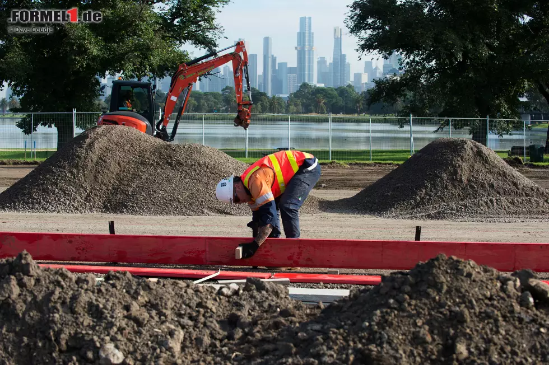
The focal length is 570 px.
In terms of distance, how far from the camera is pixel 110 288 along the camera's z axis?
4.31 m

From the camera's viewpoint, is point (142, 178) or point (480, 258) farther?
point (142, 178)

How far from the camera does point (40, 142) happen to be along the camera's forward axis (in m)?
26.7

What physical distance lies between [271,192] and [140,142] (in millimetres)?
6898

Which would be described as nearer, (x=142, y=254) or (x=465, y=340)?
(x=465, y=340)

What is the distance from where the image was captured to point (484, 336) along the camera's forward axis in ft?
11.8

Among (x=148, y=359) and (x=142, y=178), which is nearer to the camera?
(x=148, y=359)

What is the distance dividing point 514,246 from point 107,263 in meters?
4.69

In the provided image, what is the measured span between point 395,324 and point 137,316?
1.76 metres

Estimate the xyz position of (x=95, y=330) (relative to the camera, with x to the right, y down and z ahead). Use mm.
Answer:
(-1211, 999, 3875)

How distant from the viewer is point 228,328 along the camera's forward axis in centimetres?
412

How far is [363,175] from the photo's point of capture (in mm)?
18438

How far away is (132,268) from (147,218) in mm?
4374

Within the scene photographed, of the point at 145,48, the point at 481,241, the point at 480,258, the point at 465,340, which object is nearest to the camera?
the point at 465,340

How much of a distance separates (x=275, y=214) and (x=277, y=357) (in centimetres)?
252

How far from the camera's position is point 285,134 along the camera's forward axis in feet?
116

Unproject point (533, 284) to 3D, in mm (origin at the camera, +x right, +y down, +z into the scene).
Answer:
(1792, 707, 3961)

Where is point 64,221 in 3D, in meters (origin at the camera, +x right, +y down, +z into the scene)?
(-3.71, 0.69, 10.12)

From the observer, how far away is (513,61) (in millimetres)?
24844

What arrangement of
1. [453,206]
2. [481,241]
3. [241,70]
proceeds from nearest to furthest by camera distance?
[481,241] → [453,206] → [241,70]

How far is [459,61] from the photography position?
2603 centimetres

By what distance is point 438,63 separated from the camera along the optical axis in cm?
2584

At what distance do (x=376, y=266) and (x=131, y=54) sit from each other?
1866cm
